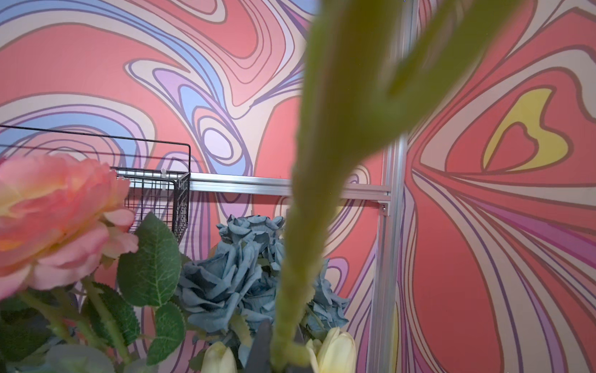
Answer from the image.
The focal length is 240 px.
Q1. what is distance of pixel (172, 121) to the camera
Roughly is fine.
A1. Pixel (172, 121) sits about 17in away.

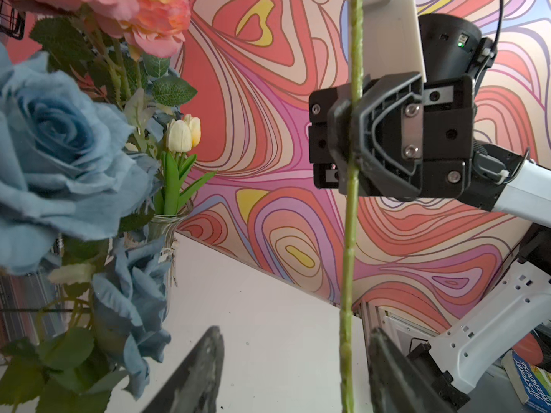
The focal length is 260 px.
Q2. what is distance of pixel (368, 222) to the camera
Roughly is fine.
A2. Pixel (368, 222) sits about 26in away.

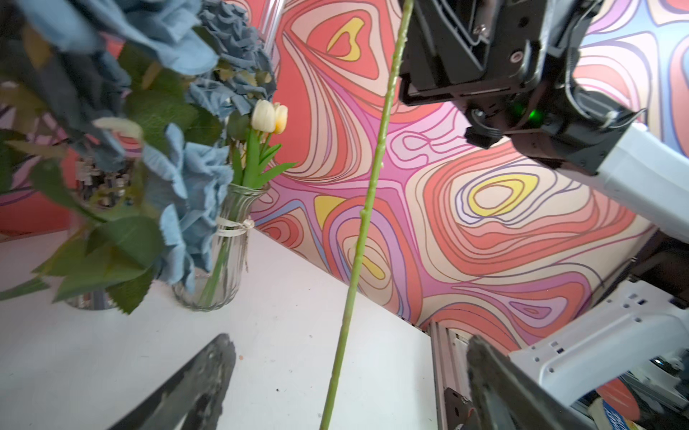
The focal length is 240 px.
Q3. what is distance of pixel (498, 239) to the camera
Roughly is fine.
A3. Pixel (498, 239) sits about 23in away.

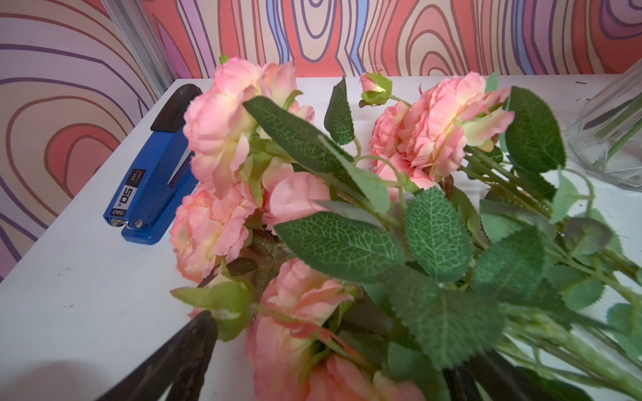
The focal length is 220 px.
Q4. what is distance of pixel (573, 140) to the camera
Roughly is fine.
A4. Pixel (573, 140) sits about 9in away.

